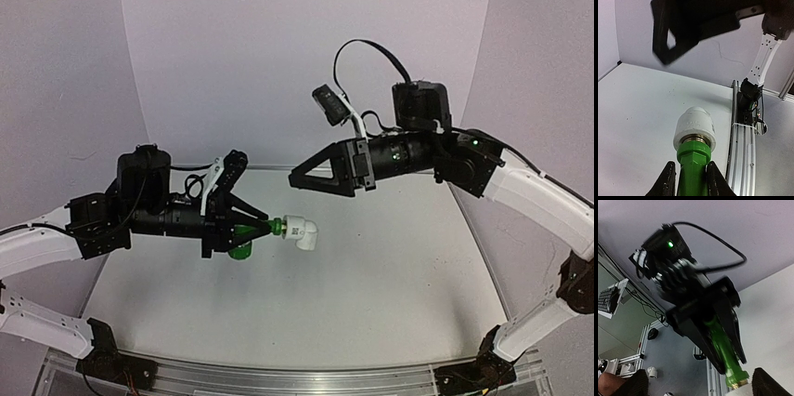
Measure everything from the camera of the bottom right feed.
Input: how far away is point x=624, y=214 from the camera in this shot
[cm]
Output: 50.9 cm
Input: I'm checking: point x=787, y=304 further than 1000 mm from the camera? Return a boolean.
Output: false
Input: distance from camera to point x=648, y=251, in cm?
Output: 20.0 cm
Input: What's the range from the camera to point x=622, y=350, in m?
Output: 1.784 m
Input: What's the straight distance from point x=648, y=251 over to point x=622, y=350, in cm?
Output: 198.5 cm
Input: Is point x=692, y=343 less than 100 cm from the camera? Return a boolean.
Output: true
